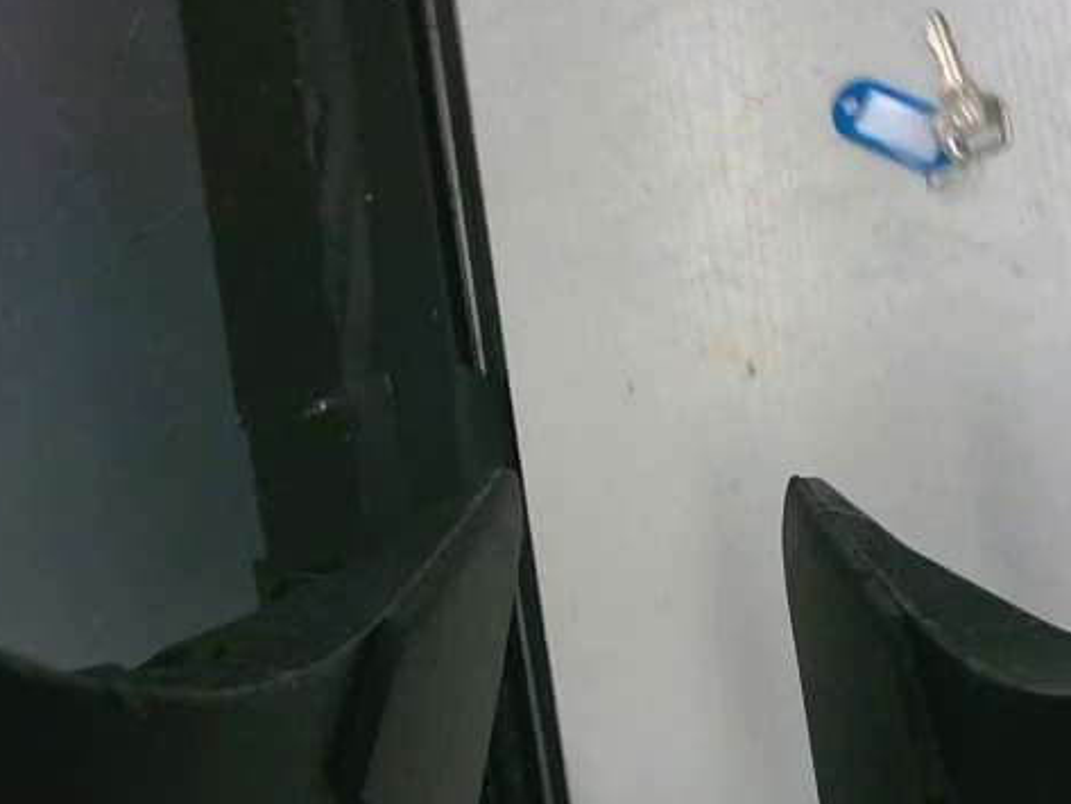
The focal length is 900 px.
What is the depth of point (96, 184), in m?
0.47
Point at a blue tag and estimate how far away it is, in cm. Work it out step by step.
Location: (886, 121)
Edge pixels: (834, 98), (934, 141)
Span in the image = sqrt((934 - 834)^2 + (141 - 98)^2) = 109 px
True span ≈ 3.9 cm
Depth = focal length * true span / span in the image = 900 * 3.9 / 109 = 32.2 cm
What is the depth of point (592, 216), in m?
0.36
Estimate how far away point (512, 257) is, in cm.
37.8
